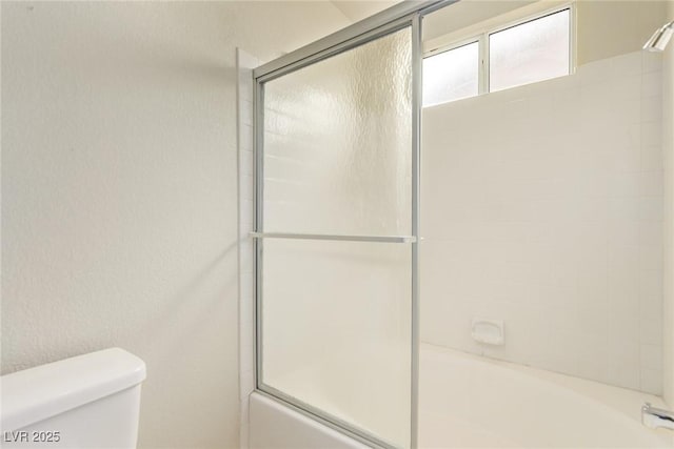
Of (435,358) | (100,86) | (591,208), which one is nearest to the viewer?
(100,86)

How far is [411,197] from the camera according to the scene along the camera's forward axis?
1009mm

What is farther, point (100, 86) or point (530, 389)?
point (530, 389)

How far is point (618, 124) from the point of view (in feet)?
5.15

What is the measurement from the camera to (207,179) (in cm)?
120

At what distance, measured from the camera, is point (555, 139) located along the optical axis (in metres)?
1.73

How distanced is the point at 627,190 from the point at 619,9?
0.88 metres

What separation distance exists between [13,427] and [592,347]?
7.14 ft

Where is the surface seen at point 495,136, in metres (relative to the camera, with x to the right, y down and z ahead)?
(0.93, -0.52, 1.92)

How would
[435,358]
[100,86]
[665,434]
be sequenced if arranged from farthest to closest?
[435,358] → [665,434] → [100,86]

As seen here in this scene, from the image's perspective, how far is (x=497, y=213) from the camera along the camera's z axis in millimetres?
1923

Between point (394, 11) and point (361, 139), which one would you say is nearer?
point (394, 11)

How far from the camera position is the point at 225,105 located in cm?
126

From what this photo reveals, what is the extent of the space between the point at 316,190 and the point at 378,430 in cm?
92

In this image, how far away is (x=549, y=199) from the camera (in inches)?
69.1

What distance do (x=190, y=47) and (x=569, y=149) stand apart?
1.82 metres

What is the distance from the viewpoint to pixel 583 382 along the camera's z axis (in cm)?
164

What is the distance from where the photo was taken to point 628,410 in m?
1.40

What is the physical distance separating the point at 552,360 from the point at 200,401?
175 centimetres

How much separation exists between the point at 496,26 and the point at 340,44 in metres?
1.40

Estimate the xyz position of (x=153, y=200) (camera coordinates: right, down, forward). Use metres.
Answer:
(-0.59, -0.08, 1.04)

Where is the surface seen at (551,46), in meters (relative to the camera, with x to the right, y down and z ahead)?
(1.20, -1.00, 1.83)

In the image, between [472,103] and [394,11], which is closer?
[394,11]
